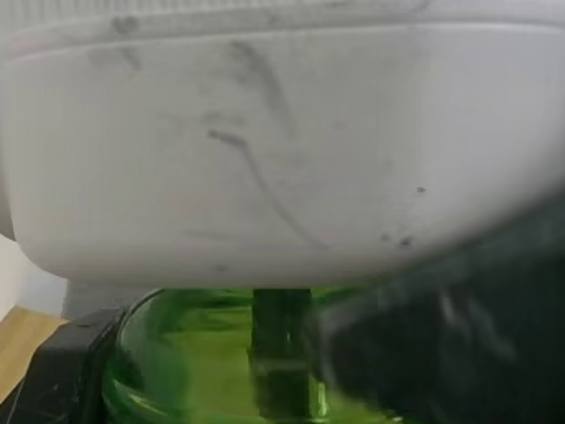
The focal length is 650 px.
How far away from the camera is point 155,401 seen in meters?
0.062

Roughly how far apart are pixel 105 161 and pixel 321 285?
0.065 feet

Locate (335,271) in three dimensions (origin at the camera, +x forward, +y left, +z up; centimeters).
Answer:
(5.2, -0.4, -0.5)

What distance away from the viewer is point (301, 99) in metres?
0.049

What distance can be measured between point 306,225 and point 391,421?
2.2 centimetres

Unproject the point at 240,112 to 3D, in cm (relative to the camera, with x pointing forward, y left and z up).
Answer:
(4.9, 0.3, 0.7)

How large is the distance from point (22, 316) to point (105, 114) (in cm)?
46.8

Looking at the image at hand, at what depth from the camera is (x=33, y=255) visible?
0.179 feet

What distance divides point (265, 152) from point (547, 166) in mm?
24

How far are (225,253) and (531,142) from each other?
0.086ft

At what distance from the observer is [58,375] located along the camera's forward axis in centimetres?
6.7

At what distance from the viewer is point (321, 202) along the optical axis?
50 millimetres

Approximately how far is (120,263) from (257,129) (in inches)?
0.63

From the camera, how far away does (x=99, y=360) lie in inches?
2.76

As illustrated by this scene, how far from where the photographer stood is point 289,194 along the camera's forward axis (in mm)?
50

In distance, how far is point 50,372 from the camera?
6.7cm

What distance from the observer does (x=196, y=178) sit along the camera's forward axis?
0.050 meters

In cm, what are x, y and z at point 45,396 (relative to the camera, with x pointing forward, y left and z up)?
(6.3, 2.5, -1.9)
